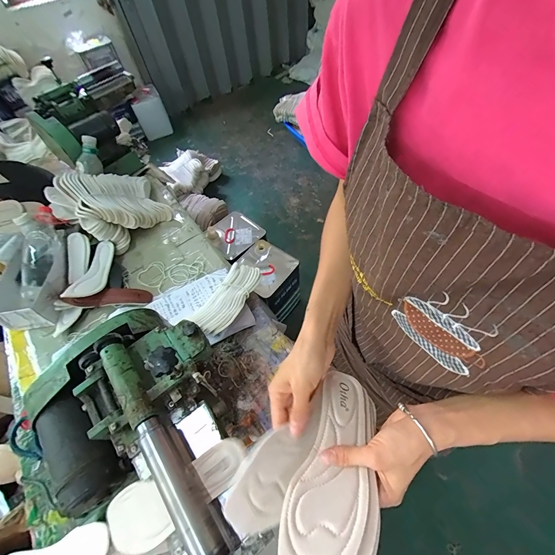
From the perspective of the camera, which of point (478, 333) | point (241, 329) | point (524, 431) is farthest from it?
point (241, 329)

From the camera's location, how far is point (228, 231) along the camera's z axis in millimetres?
1408

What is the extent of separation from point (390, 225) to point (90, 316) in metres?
0.841

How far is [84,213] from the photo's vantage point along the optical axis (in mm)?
809

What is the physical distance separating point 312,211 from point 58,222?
1389mm

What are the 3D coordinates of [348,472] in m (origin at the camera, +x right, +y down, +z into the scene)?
(0.074, 0.201, 0.300)

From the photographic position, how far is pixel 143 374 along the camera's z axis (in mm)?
479

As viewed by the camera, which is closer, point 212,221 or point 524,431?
point 524,431

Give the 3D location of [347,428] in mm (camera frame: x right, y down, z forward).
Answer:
(82, 176, 338)

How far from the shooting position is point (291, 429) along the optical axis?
0.326 metres

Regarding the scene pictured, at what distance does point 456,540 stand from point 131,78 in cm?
207.6

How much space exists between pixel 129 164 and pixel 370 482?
1278mm

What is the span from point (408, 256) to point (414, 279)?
2.2cm

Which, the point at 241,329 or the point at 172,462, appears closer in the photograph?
the point at 172,462

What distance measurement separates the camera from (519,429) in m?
0.271

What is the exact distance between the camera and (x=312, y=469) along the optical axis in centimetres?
30.6

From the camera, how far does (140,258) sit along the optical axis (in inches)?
36.03

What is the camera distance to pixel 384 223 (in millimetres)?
222

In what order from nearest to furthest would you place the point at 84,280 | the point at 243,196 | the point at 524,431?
1. the point at 524,431
2. the point at 84,280
3. the point at 243,196

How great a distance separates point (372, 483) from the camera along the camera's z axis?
291 millimetres

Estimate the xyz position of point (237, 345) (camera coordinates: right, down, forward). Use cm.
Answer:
(-9.6, 16.0, 68.8)

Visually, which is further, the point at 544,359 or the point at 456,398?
the point at 456,398

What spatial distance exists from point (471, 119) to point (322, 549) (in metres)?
0.355
